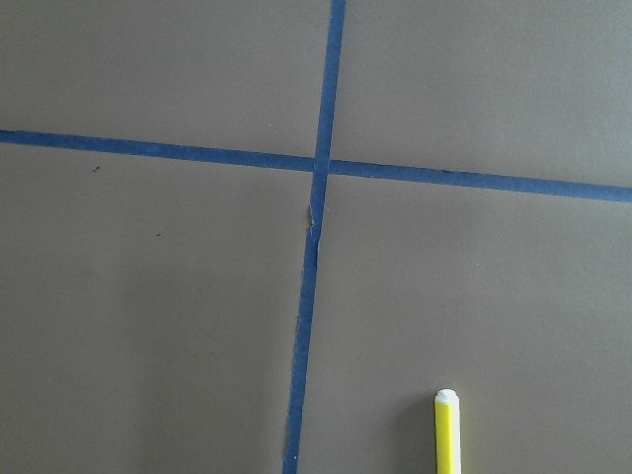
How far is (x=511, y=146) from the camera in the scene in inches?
12.63

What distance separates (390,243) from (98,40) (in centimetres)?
25.6

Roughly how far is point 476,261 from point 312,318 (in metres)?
0.12

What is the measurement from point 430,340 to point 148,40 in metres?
0.29

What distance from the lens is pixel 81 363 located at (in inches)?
12.72

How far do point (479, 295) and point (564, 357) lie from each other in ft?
0.24

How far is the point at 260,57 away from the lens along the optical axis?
326 millimetres

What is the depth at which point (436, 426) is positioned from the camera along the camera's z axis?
1.016 feet

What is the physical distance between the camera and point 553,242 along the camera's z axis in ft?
1.04

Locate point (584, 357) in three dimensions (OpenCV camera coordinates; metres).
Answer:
(0.185, 0.085, 0.316)

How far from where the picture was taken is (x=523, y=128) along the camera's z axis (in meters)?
0.32

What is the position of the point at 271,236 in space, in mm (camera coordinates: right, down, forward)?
(-33, 1, 323)

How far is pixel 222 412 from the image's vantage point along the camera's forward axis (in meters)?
0.32

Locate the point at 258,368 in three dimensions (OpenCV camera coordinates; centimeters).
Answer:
(-4.1, 9.4, 32.0)

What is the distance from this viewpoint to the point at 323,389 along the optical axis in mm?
319

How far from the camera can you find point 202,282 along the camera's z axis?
323 mm

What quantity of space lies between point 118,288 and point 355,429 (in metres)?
0.19

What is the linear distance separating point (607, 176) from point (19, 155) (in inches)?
16.48
